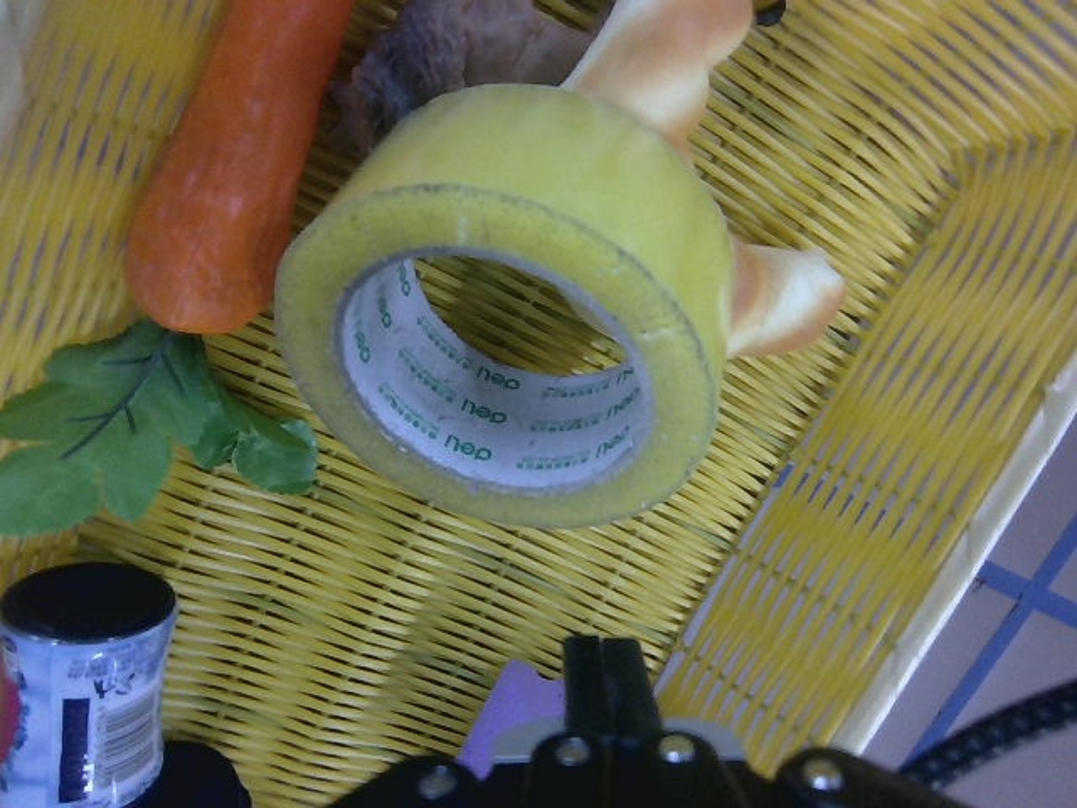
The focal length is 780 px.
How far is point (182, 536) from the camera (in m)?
0.263
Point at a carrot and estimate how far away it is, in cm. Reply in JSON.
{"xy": [211, 226], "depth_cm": 20.7}
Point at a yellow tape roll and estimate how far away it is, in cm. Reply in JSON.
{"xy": [541, 180], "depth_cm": 15.6}
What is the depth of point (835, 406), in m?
0.283
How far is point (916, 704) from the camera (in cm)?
33.8
